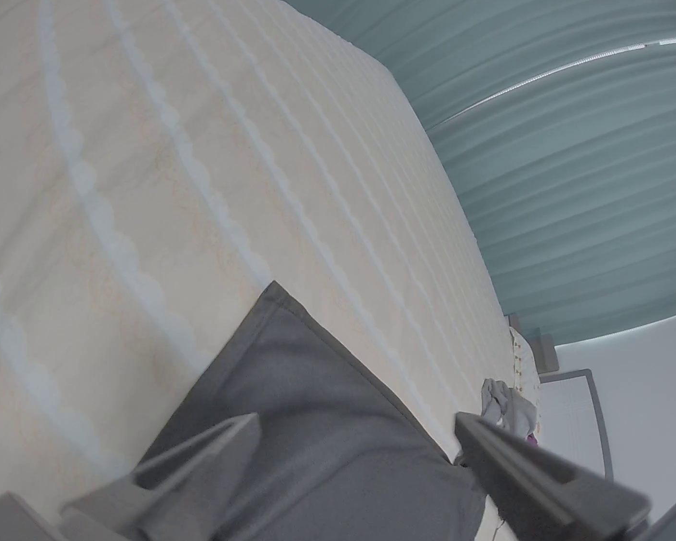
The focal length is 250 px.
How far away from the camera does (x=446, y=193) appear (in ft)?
2.963

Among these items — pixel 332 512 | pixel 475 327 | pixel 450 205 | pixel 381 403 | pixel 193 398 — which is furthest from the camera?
pixel 450 205

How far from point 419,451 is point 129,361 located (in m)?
0.312

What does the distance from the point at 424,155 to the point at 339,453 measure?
902 mm

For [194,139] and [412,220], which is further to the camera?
[412,220]

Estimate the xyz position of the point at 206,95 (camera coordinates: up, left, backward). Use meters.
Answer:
(0.167, 0.125, -0.198)

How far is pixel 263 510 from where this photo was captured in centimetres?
11.6

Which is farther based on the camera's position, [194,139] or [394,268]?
[394,268]

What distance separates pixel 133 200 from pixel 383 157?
0.435 meters

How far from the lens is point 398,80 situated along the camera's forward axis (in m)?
1.226

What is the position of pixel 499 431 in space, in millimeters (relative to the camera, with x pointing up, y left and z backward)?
(-55, -56, -66)

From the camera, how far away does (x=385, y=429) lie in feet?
0.723

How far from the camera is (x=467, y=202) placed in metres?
1.360

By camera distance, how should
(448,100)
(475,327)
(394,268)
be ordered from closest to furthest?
1. (394,268)
2. (475,327)
3. (448,100)

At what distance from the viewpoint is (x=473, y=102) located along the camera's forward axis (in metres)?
1.100

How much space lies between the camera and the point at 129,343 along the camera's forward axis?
11.1 centimetres

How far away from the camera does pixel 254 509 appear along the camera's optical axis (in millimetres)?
114

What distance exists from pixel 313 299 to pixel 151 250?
13.3 centimetres

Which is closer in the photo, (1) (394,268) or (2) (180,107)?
(2) (180,107)

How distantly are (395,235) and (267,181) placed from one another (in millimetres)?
227

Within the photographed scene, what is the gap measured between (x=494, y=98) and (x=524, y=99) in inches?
6.33

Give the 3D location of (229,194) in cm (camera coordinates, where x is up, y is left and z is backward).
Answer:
(6.2, 8.7, -19.1)

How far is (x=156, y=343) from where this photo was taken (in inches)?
4.79
